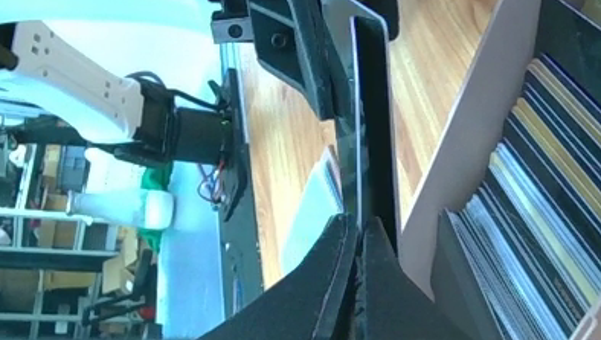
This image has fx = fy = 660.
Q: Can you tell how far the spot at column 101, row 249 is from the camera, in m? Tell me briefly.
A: Looks like 4.741 m.
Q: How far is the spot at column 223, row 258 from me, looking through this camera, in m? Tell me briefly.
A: About 0.754 m from the camera.
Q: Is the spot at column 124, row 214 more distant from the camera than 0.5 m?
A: yes
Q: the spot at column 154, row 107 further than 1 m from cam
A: no
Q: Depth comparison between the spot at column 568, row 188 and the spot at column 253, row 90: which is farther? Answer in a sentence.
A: The spot at column 253, row 90 is further.
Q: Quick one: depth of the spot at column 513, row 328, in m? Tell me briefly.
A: 0.213 m, roughly.
